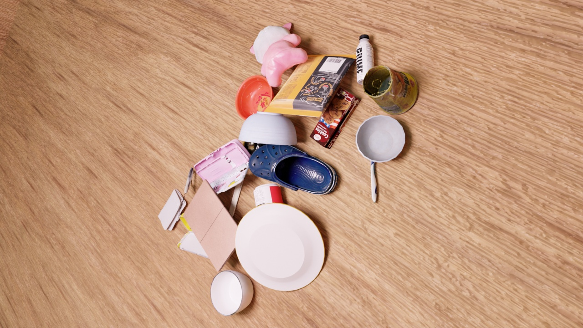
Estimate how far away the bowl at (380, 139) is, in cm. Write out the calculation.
Edge pixels: (355, 138), (405, 138)
Real span: about 11.1 cm
Span in the image = 405 - 355 = 50 px
Focal length: about 420 px
Distance from the camera = focal length * real span / span in the image = 420 * 11.1 / 50 = 93.2 cm
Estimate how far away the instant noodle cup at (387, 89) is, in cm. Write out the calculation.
Edge pixels: (363, 88), (418, 88)
Real span: about 11.9 cm
Span in the image = 418 - 363 = 55 px
Distance from the camera = focal length * real span / span in the image = 420 * 11.9 / 55 = 90.9 cm
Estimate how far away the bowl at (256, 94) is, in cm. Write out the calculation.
Edge pixels: (235, 106), (271, 88)
Real span: about 11.4 cm
Span in the image = sqrt((271 - 235)^2 + (106 - 88)^2) = 40 px
Distance from the camera = focal length * real span / span in the image = 420 * 11.4 / 40 = 119.7 cm
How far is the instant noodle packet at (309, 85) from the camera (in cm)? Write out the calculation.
Edge pixels: (264, 111), (355, 55)
Real span: about 25.9 cm
Span in the image = sqrt((355 - 264)^2 + (111 - 55)^2) = 107 px
Distance from the camera = focal length * real span / span in the image = 420 * 25.9 / 107 = 101.7 cm
